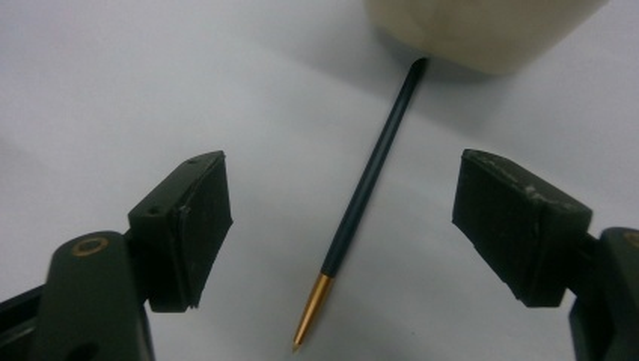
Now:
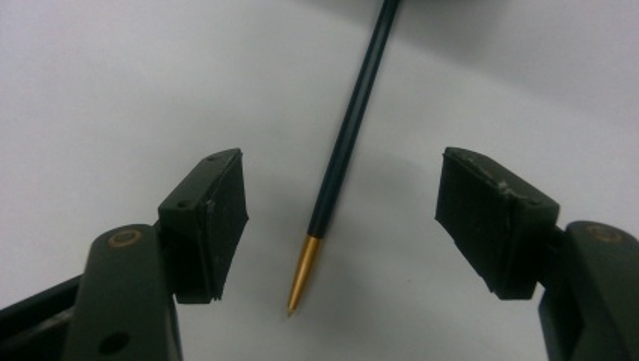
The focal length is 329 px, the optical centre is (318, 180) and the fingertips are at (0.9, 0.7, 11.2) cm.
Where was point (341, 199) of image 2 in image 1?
[359, 235]
